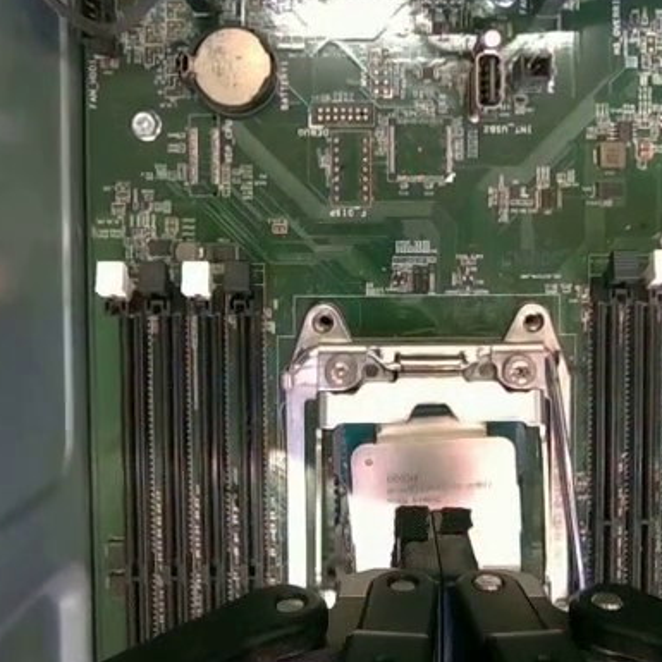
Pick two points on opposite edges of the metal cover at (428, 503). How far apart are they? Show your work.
True size ~ 4.3 cm
Opposite edges: (351, 504), (519, 502)
Size in pixels = sqrt((519 - 351)**2 + (504 - 502)**2) = 168 px
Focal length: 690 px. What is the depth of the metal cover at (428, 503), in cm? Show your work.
Distance = focal length * true size / size in pixels = 690 * 4.3 / 168 = 17.7 cm
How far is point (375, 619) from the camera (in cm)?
10.0
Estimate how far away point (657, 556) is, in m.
0.183
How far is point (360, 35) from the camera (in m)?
0.180
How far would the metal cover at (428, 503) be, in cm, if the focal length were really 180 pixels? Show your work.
Distance = focal length * true size / size in pixels = 180 * 4.3 / 168 = 4.6 cm
